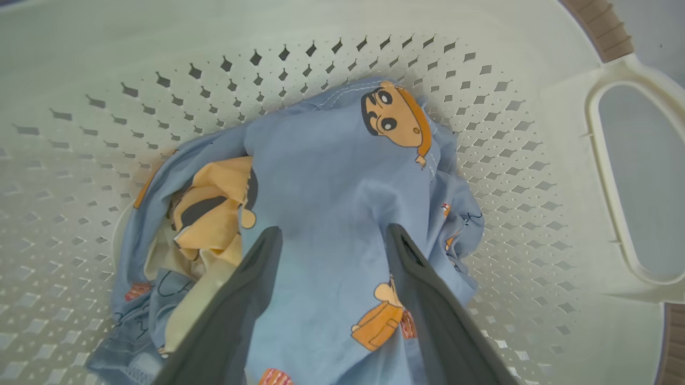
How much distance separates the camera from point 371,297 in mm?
111

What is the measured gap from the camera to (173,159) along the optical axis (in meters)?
0.132

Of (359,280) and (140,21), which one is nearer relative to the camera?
(140,21)

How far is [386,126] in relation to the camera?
4.62 inches

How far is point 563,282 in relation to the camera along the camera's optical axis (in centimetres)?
14.6

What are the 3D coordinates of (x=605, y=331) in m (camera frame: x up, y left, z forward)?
(-0.073, -0.135, 0.126)

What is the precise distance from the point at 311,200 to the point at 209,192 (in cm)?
5.2

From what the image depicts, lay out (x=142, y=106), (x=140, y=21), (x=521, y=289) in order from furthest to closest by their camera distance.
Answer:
(x=521, y=289) > (x=142, y=106) > (x=140, y=21)

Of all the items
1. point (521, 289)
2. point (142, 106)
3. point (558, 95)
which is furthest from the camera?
point (521, 289)

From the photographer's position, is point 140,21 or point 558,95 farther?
point 558,95

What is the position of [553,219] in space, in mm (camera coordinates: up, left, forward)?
(-18, -121, 145)

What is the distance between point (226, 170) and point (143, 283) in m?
0.085

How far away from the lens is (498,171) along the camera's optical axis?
16.5 centimetres

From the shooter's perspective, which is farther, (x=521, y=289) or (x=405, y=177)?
(x=521, y=289)

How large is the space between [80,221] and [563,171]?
24.2 cm

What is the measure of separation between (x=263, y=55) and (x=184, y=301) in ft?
0.352

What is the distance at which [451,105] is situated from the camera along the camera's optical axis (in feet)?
0.539

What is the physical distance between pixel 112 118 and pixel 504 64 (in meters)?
0.175

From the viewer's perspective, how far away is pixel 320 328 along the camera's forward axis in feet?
0.365

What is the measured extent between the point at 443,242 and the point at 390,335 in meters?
0.053

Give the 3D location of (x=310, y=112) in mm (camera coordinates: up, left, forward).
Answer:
(36, 14, 123)

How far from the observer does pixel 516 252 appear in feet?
0.558

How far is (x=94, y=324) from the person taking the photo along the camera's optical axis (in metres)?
0.125
